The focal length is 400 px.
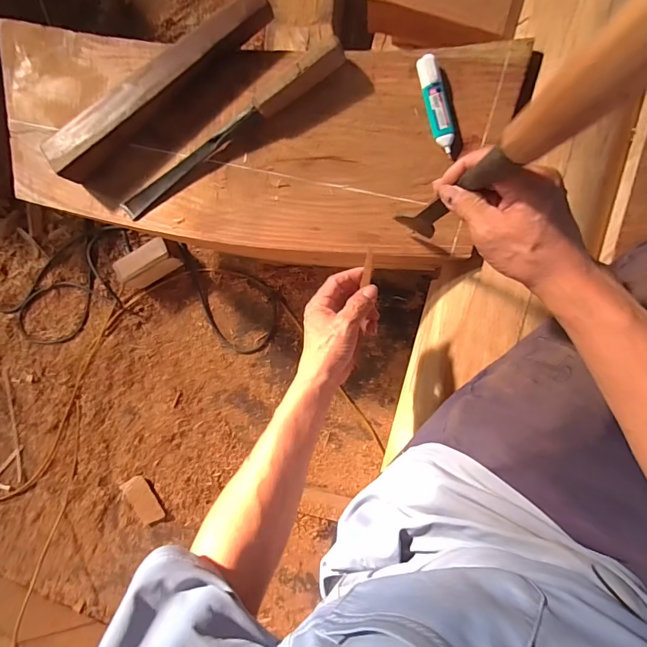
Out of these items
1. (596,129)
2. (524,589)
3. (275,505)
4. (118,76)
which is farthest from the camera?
(118,76)

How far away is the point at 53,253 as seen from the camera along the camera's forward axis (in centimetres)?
93.3

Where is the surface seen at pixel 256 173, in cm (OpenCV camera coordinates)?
(-8.9, -19.9, 52.4)

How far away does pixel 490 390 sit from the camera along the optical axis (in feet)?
1.273

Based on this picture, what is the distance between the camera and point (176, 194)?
1.785ft

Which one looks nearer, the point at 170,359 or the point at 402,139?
the point at 402,139

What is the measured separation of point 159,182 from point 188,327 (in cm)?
43.5

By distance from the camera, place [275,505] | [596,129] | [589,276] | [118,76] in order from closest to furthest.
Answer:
[589,276] → [275,505] → [596,129] → [118,76]

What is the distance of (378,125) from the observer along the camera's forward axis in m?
0.508

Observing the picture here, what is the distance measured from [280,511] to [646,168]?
55.8cm

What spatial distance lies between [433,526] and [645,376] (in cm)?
19.5

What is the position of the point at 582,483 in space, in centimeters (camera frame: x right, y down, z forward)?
(22.8, 14.1, 34.9)

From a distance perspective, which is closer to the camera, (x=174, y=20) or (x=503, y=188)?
(x=503, y=188)

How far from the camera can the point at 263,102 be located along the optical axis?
19.38 inches

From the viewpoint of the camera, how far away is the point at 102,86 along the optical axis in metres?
0.552

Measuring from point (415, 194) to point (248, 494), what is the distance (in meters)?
0.394

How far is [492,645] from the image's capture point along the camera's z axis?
210mm

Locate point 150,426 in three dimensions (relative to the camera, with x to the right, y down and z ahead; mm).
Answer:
(-412, 247, 940)

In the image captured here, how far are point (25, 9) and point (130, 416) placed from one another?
90.3 cm

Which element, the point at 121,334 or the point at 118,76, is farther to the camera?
the point at 121,334

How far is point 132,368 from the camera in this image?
0.932m

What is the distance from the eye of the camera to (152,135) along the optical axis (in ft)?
1.799

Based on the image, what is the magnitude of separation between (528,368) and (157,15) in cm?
105.0
